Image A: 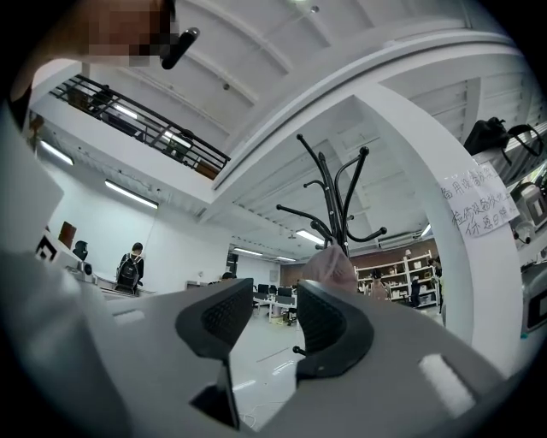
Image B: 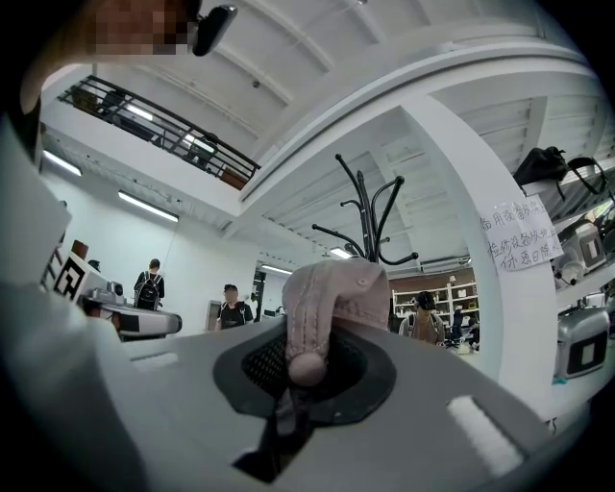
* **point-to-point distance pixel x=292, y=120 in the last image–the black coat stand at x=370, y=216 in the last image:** 11.7 feet
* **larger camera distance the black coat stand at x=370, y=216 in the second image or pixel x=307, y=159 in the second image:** Pixel x=307, y=159 in the second image
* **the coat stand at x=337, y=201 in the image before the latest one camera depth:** 1.3 feet
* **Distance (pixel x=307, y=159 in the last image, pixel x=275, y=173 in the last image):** 1.8 feet
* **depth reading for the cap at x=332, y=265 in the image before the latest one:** 0.8 feet
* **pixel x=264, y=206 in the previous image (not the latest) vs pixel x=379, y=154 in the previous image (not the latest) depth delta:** 4.1 feet
